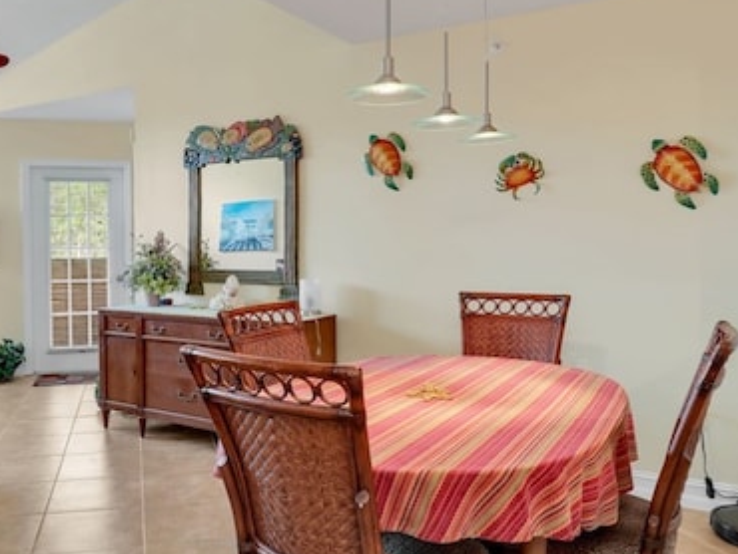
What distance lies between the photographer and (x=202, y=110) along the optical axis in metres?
4.60

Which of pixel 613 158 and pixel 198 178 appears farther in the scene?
pixel 198 178

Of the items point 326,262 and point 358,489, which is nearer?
point 358,489

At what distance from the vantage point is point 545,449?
1.77 m

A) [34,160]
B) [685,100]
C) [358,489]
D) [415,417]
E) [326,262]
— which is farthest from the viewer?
[34,160]

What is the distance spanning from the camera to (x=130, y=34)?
486 cm

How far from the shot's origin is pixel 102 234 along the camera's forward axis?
6.20 meters

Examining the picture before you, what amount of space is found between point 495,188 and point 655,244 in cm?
82

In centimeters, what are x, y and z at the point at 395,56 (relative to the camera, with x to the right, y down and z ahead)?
(15, -134, 394)

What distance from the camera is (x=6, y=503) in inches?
122

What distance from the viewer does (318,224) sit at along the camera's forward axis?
13.9ft

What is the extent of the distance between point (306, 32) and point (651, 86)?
6.76 ft

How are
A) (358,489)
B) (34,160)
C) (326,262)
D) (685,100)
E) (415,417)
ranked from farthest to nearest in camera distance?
1. (34,160)
2. (326,262)
3. (685,100)
4. (415,417)
5. (358,489)

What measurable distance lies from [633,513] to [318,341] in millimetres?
2200

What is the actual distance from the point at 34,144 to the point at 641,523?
5.94 meters

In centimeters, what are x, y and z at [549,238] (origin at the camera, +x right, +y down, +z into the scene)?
(94, -22, 366)

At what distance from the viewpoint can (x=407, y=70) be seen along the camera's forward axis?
3936 millimetres

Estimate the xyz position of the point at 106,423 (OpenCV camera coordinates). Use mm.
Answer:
(-1836, 1021, 4418)

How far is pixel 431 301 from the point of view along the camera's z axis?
3.96 meters

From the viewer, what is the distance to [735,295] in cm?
337

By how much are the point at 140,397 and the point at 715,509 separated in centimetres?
320

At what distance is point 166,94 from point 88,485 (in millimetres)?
2855

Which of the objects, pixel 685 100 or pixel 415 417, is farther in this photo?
pixel 685 100
